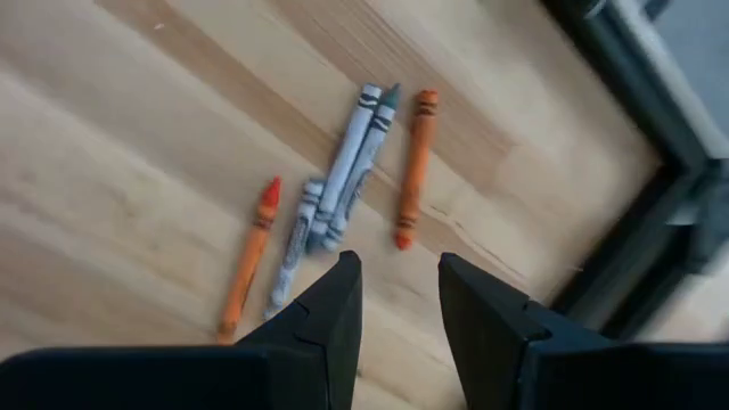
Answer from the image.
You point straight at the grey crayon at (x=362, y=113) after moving 1.5 centimeters to the left and 3.4 centimeters up.
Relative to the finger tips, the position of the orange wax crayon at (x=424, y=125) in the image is higher.
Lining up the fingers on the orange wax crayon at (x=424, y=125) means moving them 1.6 centimeters to the right and 2.7 centimeters up.
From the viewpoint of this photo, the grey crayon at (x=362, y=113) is 18.2 centimeters away.
